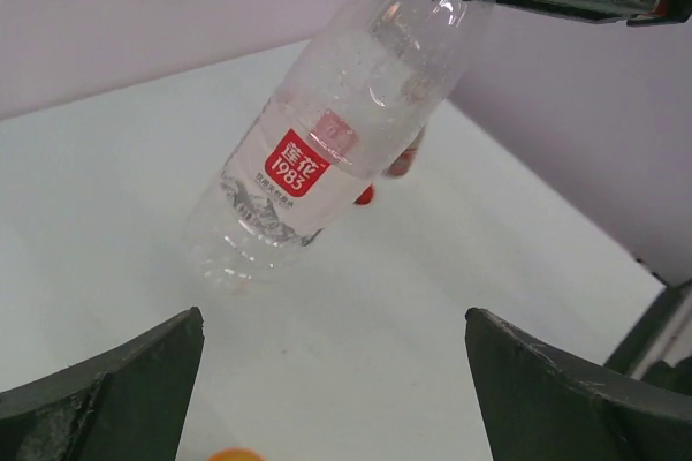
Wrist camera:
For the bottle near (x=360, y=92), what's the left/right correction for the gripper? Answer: It's 1.2cm to the right.
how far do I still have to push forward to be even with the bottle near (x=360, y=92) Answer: That'd be 9.6cm.
